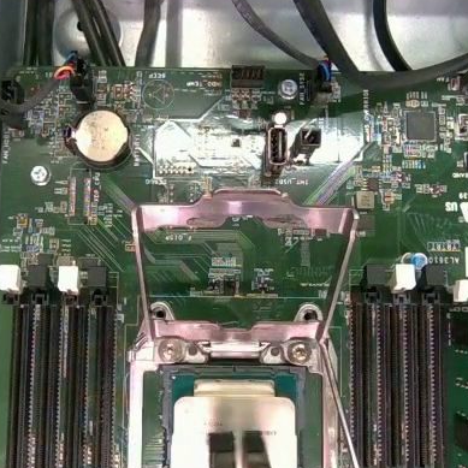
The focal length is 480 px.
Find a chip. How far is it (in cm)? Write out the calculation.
Location: (420, 120)
Edges: (406, 125), (436, 125)
Apparent size = 436 − 406 = 30 px
Physical size ≈ 1.2 cm
Distance = focal length × physical size / apparent size = 480 × 1.2 / 30 = 19.2 cm
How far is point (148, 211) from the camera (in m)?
0.128
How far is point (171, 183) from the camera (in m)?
0.182
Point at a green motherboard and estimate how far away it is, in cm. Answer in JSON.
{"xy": [460, 342], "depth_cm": 16.1}
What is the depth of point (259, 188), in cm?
18.2
